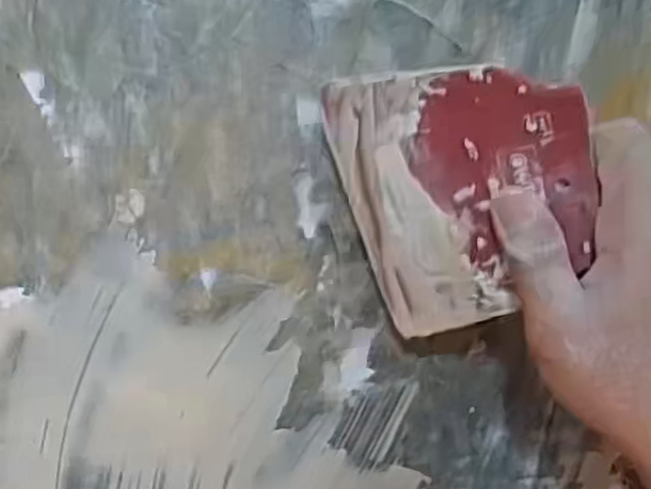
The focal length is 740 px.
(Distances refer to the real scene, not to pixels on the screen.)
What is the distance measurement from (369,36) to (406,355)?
162mm

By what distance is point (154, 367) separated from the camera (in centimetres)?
35.2

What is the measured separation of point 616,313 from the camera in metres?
0.29

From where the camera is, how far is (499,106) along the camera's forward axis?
0.983ft

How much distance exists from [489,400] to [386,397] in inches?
2.70

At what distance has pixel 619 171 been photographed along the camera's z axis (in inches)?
11.25

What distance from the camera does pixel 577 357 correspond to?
29.5cm

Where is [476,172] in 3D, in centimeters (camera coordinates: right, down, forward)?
(6.1, -2.7, 31.6)

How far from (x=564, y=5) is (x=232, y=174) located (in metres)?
0.18

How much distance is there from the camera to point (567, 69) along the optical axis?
0.40 m

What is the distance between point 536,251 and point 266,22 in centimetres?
14.8

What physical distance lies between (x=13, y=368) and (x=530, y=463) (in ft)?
1.04

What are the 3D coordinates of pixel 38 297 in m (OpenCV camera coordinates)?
(-0.128, 0.025, 0.324)

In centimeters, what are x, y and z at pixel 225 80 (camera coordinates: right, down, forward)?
(-4.3, -6.7, 33.4)

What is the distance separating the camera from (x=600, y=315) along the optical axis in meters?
0.29

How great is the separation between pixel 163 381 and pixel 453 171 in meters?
0.17

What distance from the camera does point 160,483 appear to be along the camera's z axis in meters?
0.37

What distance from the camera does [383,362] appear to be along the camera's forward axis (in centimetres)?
40.4
